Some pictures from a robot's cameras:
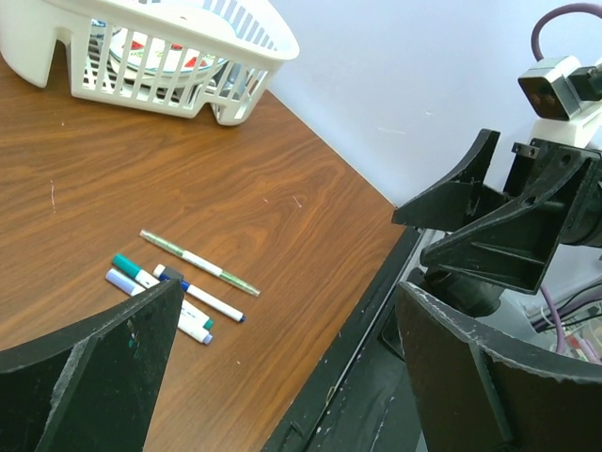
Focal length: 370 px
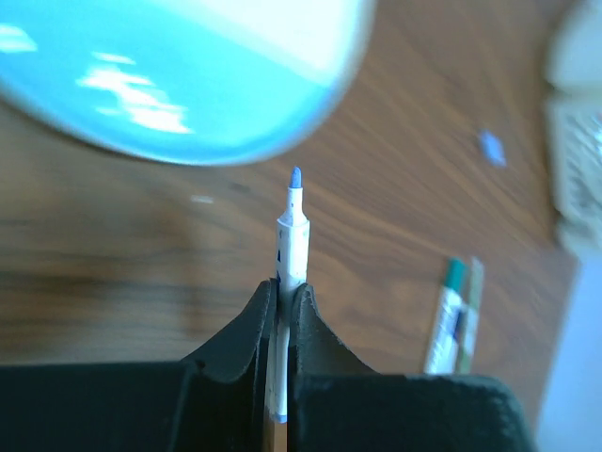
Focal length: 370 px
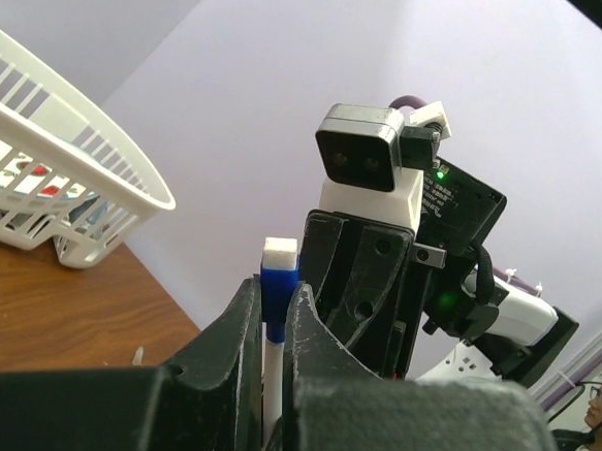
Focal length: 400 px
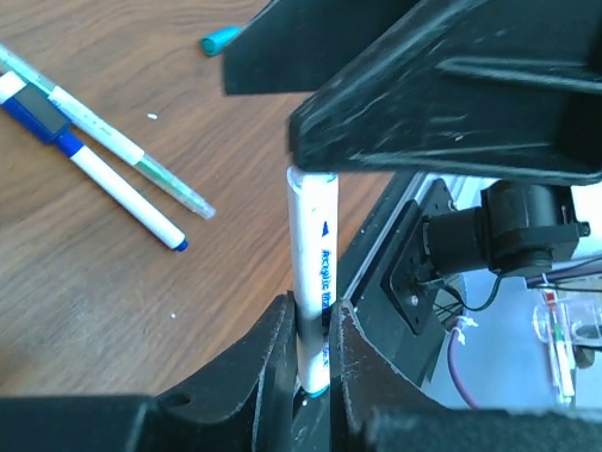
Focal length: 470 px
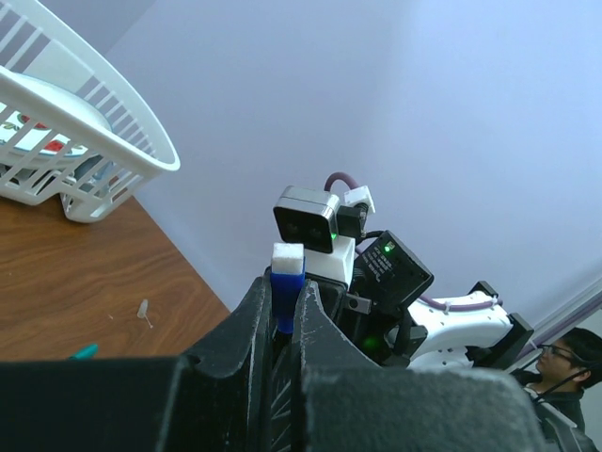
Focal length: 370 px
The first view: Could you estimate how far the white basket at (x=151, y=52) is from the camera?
47.5cm

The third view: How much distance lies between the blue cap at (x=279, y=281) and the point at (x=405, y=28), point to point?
79.1cm

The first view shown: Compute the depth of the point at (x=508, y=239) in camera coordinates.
25.6cm

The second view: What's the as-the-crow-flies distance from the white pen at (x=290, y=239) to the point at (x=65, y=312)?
10.4cm

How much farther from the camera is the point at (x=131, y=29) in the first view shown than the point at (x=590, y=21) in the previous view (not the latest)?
31.9cm

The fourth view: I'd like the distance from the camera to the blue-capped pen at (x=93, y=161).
22.7cm

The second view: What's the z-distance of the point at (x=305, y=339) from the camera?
8.9cm

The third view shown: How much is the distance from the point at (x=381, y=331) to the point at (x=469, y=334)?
14.9cm

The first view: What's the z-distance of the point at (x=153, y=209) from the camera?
44.6cm

